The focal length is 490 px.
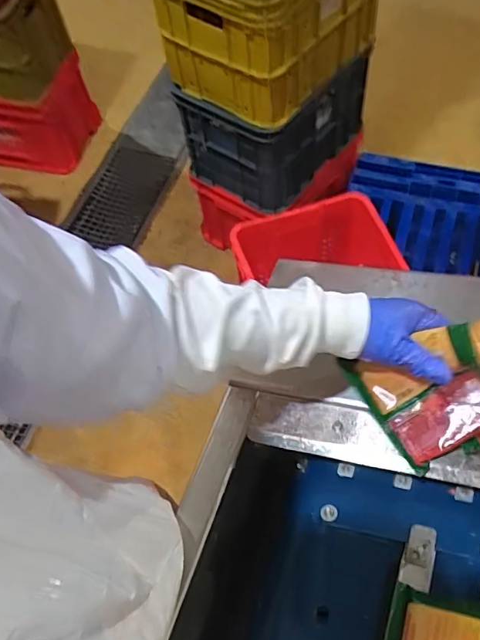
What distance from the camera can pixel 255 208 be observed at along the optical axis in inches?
63.58

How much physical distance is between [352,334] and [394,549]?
0.22 metres

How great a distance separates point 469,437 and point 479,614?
0.554ft

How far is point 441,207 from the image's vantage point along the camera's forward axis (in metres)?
1.67

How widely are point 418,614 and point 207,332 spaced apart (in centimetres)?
31.0

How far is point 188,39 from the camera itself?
142.2 centimetres

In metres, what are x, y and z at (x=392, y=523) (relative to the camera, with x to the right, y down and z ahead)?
(0.158, 0.212, 0.456)

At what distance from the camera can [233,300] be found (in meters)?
0.44

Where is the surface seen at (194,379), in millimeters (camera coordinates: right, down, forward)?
(-36, 59, 429)

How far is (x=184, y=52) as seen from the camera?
1453 millimetres

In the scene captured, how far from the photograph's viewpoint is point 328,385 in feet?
1.88

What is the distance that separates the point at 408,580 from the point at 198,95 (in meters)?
1.37

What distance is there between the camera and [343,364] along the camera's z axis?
513 mm

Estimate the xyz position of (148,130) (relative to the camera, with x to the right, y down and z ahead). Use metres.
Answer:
(-0.337, -0.677, 2.324)

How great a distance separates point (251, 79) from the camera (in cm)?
137.4

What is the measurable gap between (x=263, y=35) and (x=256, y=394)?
962 mm

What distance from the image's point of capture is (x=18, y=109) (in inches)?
83.48

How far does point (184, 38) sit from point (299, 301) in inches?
45.51
